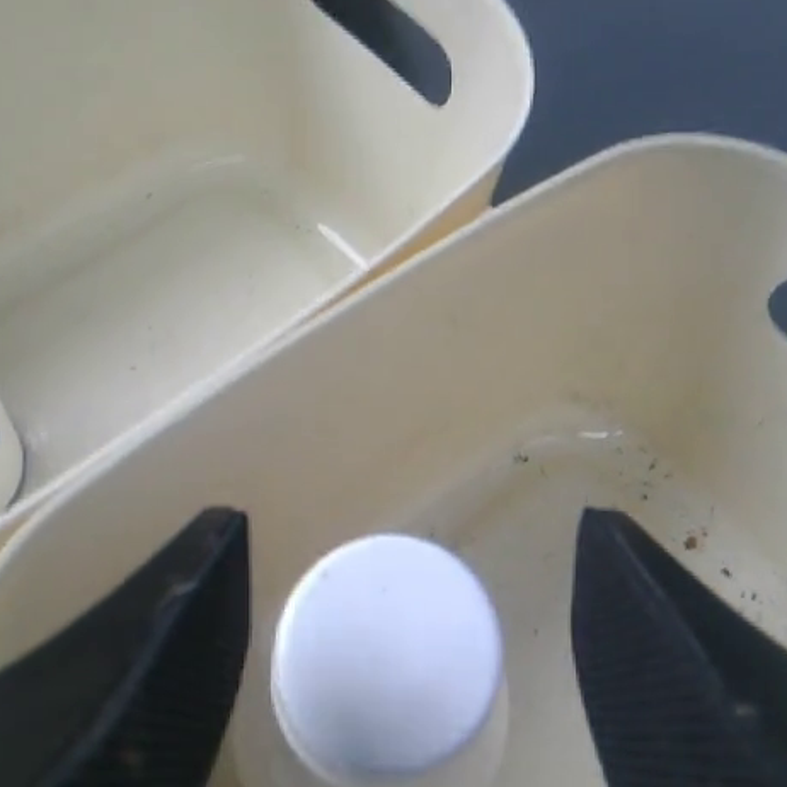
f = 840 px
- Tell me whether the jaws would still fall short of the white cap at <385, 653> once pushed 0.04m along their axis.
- No
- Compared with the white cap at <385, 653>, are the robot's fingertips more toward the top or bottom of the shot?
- Top
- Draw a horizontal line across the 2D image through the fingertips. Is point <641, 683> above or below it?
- Below
